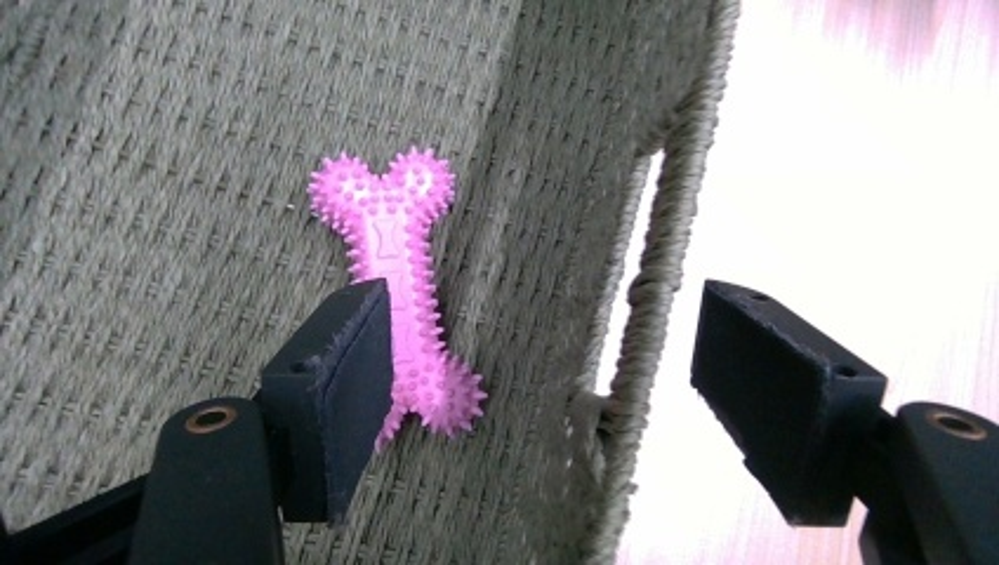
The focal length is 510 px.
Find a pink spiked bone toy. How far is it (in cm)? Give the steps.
Pixel: (382, 208)
Edges: (380, 178), (428, 425)
Span in the image = sqrt((428 - 380)^2 + (425 - 178)^2) = 252 px
Physical span: about 9.8 cm
Depth = focal length * physical span / span in the image = 510 * 9.8 / 252 = 19.8 cm
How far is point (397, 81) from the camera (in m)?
0.237
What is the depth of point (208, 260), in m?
0.218
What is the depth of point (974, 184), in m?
0.278
